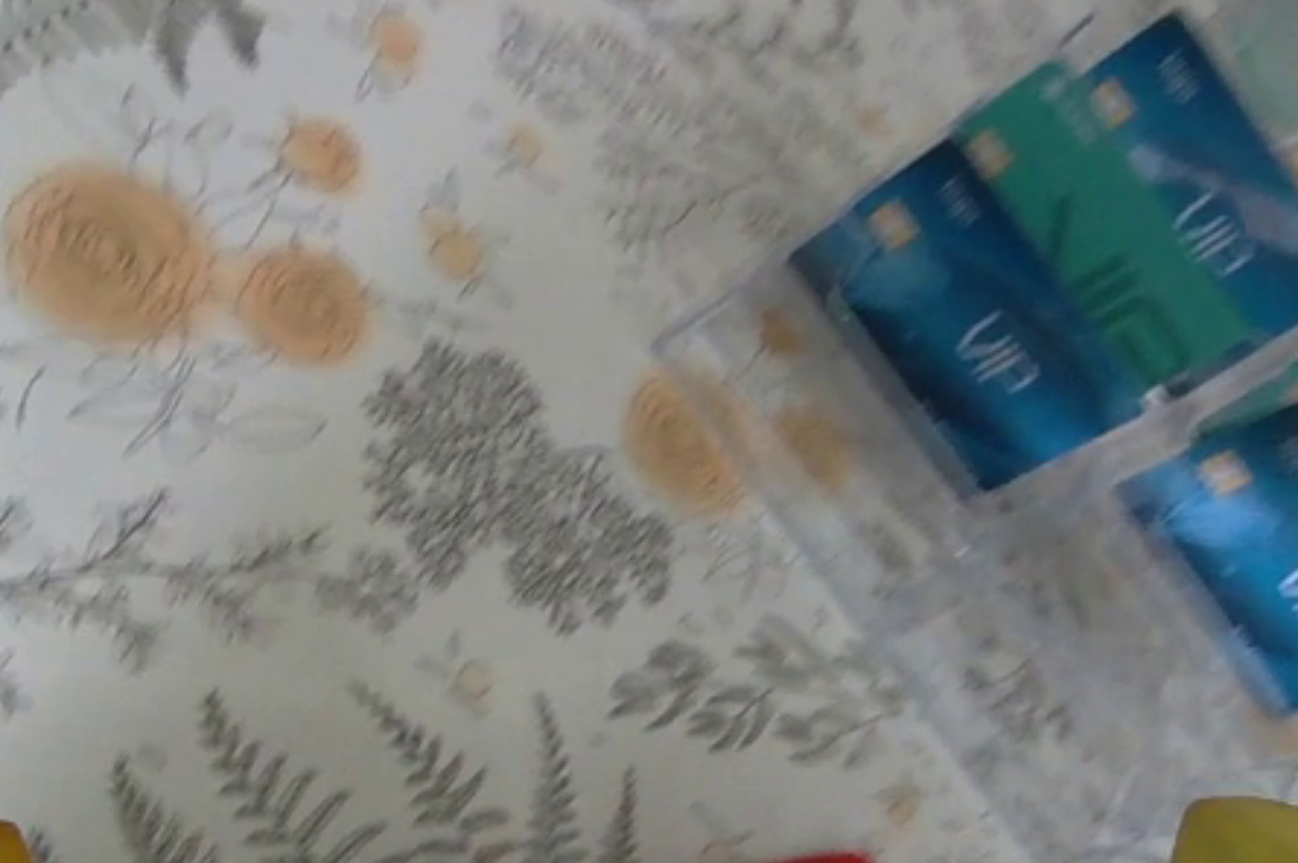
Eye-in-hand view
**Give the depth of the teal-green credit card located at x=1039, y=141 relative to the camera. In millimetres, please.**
Roughly 281 millimetres from the viewpoint.

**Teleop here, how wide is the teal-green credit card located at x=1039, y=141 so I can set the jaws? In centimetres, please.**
About 3.1 centimetres, judging by the image.

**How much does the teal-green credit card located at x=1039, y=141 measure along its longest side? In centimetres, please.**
Best guess, 8.8 centimetres.

